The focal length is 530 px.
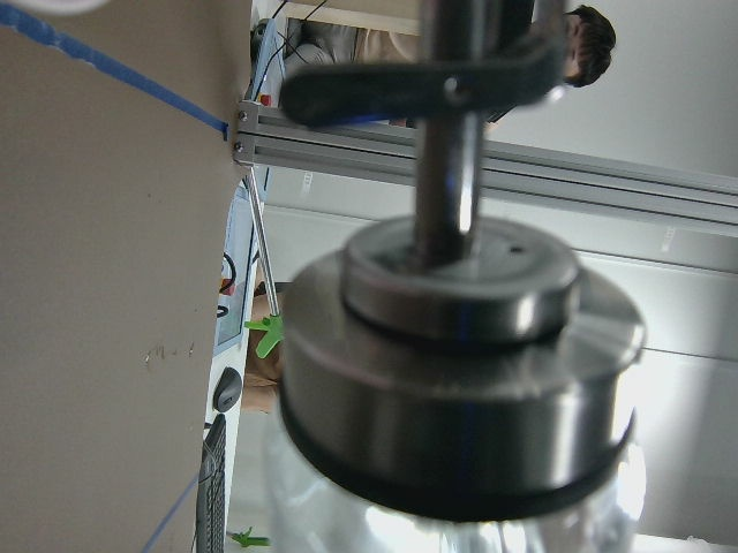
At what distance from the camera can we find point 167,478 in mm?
530

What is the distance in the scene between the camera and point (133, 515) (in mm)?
449

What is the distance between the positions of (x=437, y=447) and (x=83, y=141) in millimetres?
265

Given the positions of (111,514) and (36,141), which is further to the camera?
(111,514)

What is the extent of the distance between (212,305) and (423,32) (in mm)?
510

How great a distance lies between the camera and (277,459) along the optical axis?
0.582 ft

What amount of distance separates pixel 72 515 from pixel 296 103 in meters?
0.34

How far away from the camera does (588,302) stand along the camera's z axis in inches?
7.12

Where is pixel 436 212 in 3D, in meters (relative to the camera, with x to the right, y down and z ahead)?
(0.019, -0.018, 0.155)

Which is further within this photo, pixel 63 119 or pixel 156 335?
pixel 156 335

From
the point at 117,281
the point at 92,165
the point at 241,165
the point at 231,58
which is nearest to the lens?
the point at 92,165

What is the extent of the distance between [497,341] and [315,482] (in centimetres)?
7.3

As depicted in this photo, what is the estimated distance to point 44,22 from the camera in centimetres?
24.6

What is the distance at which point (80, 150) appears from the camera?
0.29 meters

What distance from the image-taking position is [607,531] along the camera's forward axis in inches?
7.78

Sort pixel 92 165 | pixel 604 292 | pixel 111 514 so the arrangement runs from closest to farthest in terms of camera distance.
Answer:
pixel 604 292 < pixel 92 165 < pixel 111 514

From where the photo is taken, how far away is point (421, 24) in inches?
5.37

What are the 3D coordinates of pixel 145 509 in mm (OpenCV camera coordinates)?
(-202, 212, 478)

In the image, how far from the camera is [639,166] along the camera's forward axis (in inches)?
22.30

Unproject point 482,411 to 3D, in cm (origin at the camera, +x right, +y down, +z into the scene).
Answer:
(2.7, 3.3, 12.9)

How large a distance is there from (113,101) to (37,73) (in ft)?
0.24

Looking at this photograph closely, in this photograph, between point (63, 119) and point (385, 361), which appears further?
point (63, 119)

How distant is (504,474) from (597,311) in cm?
7.2
